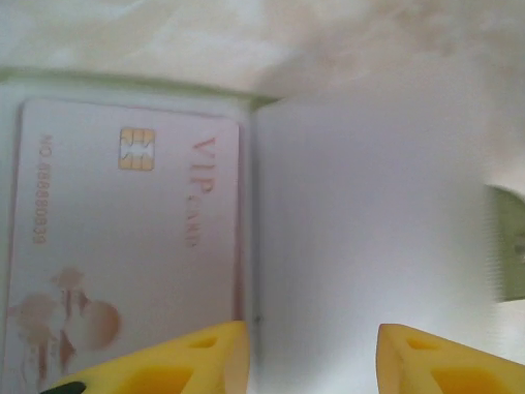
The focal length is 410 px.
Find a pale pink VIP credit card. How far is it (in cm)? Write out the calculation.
Location: (124, 264)
Endpoints: (11, 255), (235, 270)
Span in pixels = √((235 − 11)² + (270 − 255)²) = 225 px
Physical span ≈ 5.9 cm
Distance from the camera = focal length × physical span / span in pixels = 410 × 5.9 / 225 = 10.8 cm
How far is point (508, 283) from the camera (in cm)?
16.6
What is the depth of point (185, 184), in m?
0.119
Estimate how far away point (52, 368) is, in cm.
10.4
